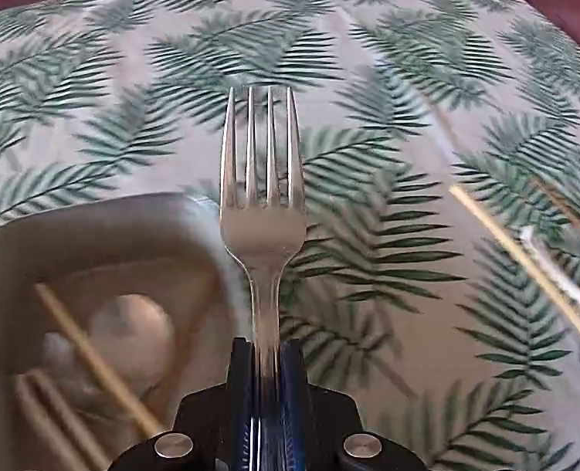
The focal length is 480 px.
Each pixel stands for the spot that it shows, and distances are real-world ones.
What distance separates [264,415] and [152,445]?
3.7 cm

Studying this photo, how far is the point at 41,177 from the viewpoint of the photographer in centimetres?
29.6

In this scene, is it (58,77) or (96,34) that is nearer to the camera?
(58,77)

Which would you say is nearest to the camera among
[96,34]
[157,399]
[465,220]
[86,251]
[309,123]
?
[157,399]

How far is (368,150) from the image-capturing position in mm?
342

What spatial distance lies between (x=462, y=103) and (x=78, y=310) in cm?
35.4

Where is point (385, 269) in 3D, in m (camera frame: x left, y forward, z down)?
(-0.057, 0.278, 0.020)

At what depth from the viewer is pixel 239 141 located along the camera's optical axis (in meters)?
0.17

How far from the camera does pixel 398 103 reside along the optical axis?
38.7 centimetres

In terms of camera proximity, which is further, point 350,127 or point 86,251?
point 350,127

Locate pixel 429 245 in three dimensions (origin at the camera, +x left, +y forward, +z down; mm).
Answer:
(-88, 292, 7)

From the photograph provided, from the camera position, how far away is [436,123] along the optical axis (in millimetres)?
375

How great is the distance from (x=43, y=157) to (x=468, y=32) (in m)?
0.48

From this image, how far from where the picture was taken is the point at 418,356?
0.801ft

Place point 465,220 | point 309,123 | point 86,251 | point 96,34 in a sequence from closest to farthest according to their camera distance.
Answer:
point 86,251 < point 465,220 < point 309,123 < point 96,34

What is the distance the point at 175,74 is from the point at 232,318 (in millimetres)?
236

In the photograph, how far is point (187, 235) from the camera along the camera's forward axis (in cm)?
24.4

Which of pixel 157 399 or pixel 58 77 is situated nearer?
pixel 157 399

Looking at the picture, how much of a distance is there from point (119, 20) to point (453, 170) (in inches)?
14.28

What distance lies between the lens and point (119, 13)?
1.478 ft

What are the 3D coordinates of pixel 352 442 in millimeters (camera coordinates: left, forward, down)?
(-12, 81, 38)

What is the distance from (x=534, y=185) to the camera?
0.34m

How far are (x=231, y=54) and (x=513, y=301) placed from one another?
1.026ft
